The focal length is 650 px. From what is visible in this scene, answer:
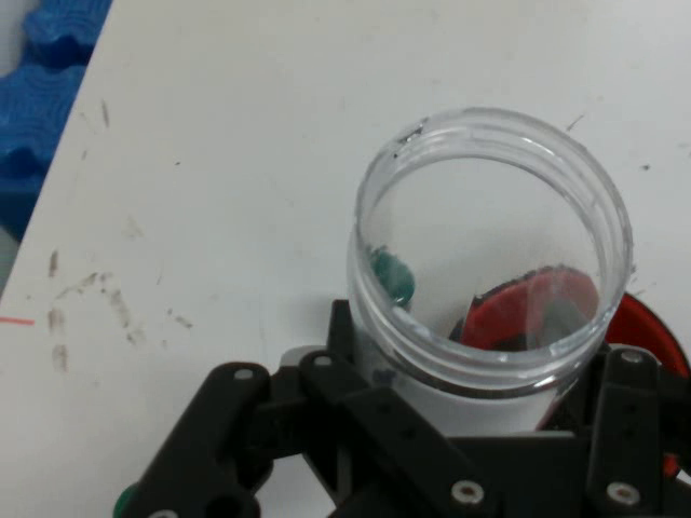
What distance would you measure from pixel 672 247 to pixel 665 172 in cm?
7.1

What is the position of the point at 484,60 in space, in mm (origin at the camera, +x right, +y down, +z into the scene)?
(129, -184, 612)

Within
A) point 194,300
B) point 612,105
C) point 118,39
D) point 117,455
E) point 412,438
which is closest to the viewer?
point 412,438

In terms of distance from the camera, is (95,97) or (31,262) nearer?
(31,262)

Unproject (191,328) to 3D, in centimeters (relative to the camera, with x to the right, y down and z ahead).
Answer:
(-11.8, 5.4, 50.0)

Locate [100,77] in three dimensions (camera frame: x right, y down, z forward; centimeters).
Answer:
(-22.9, -17.0, 61.7)

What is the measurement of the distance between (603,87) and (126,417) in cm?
48.6

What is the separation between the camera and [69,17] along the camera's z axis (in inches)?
29.29

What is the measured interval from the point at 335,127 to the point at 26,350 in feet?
1.012

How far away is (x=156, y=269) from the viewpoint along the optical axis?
52.4 cm

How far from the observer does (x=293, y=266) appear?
52.1 cm

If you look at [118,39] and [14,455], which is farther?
[118,39]

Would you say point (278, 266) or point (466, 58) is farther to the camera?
point (466, 58)

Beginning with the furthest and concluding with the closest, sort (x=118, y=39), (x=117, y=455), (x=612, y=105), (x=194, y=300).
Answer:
(x=118, y=39)
(x=612, y=105)
(x=194, y=300)
(x=117, y=455)

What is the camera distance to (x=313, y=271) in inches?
20.43

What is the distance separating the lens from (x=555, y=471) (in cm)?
11.0

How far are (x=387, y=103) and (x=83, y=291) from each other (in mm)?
305

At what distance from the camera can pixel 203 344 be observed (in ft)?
1.619

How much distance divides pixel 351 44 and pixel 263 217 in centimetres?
20.3

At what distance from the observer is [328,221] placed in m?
0.539

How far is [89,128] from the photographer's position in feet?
1.935

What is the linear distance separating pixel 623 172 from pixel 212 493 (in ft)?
1.721

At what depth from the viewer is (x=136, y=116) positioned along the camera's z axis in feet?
1.949
